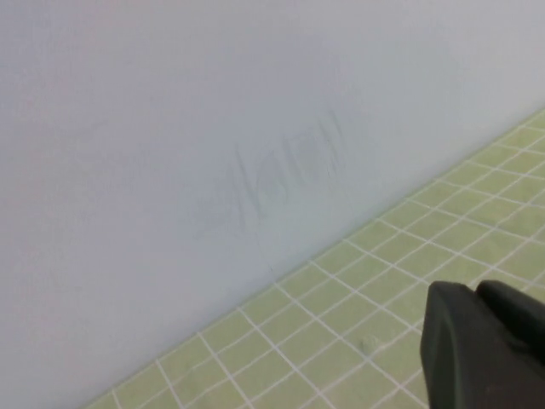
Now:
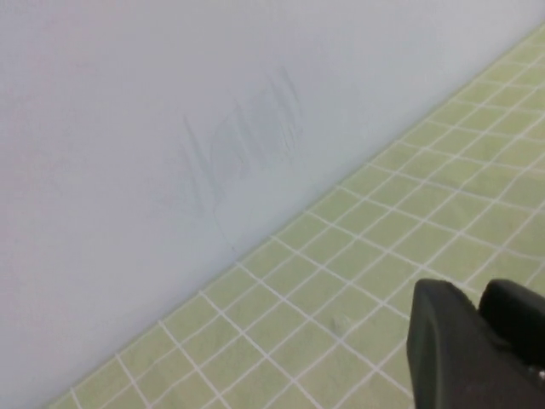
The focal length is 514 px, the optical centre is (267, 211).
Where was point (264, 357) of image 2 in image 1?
[293, 370]
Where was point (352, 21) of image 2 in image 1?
[399, 65]
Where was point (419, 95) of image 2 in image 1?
[462, 137]
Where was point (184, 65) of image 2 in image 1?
[240, 96]
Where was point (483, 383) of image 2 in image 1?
on the gripper
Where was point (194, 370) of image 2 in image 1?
[227, 378]
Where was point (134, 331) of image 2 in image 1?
[174, 340]
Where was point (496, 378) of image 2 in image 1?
on the gripper
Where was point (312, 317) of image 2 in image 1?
[342, 336]
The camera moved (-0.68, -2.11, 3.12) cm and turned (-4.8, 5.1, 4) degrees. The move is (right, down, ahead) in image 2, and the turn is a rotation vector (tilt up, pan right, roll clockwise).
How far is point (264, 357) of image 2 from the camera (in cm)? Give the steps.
Match in image 1: (293, 370)
Lens distortion: small
Without the rotation = (293, 370) rotated by (4.8, -5.1, -4) degrees = (256, 323)
Shift in y = 323 - 357 = -34 px
Pixels from centre = 323 - 211 = 112 px
Depth = (focal length * move down - pixels from centre * move ahead) / shift = (514 * (-2.11) - 112 * 3.12) / (-34) = (-1084.54 - 349.44) / (-34) = -1433.98 / (-34) = 42.2 cm
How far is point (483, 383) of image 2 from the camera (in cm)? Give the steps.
Match in image 1: it moves with the camera, so can't triangulate
Depth by eye: about 7.3 cm
